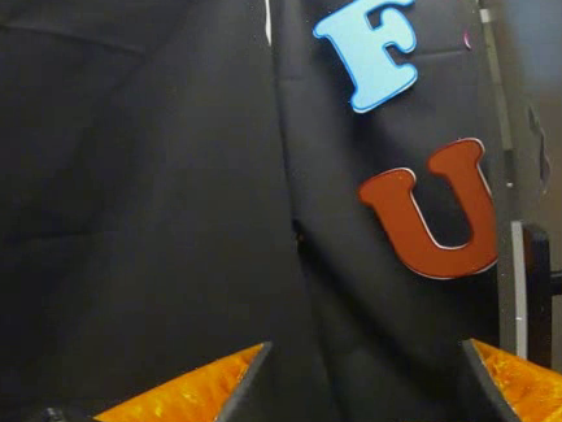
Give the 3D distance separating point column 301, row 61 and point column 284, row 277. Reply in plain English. About 23.5 inches.
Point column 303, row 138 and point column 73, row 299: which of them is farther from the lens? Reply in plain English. Point column 303, row 138 is farther.
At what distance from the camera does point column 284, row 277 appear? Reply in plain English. That's 38.7 inches.
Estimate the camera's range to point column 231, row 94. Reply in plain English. The depth is 34.6 inches.
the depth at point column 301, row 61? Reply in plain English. The camera is 38.9 inches from point column 301, row 61.
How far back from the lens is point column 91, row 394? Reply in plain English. It's roughly 22.5 inches from the lens.
